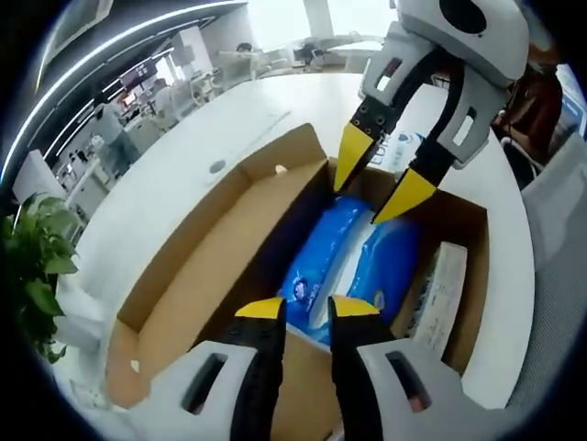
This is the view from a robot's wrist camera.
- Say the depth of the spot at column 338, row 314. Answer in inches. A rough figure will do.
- 3 inches
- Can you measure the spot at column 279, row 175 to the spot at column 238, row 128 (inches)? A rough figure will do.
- 13 inches
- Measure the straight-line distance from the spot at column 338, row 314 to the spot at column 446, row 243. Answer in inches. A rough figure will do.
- 4 inches
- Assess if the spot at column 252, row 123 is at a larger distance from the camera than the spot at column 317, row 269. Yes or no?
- Yes
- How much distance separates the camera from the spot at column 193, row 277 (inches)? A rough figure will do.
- 7 inches
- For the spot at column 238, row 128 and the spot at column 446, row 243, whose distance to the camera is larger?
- The spot at column 238, row 128
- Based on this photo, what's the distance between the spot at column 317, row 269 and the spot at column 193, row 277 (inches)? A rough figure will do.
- 5 inches
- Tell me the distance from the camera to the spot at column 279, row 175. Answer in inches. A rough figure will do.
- 9 inches
